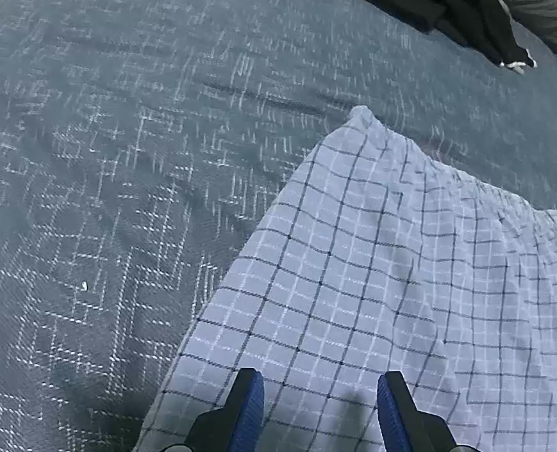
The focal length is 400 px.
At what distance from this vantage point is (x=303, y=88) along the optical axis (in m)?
0.245

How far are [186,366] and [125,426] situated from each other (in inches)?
1.25

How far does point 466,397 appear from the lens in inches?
6.31

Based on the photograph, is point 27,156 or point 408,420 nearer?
point 408,420

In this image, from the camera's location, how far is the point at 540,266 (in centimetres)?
22.4

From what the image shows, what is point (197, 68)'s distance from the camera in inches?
8.78

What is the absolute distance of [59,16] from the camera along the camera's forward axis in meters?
0.216

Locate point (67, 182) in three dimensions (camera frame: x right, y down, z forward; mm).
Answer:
(-91, -21, 154)

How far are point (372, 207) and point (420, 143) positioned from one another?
9.4 centimetres

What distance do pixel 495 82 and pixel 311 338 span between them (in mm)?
427

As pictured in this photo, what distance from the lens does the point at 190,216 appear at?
16.6 centimetres

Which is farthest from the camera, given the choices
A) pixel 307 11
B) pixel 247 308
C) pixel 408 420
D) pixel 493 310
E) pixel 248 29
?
pixel 307 11

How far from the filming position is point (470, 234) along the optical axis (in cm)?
21.1

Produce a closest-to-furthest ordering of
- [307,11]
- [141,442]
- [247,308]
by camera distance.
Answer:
[141,442]
[247,308]
[307,11]

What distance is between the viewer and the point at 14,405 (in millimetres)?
105

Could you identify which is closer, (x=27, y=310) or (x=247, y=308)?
(x=27, y=310)

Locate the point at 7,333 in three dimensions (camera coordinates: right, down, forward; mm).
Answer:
(-100, 35, 115)

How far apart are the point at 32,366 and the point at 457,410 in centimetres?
17.8

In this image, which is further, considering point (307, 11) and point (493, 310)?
point (307, 11)

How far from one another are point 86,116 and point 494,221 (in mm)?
246

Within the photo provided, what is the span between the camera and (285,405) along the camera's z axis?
13.8 centimetres

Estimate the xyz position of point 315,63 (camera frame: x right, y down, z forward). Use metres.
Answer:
(0.024, -0.119, 0.271)

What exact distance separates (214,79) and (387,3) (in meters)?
0.290
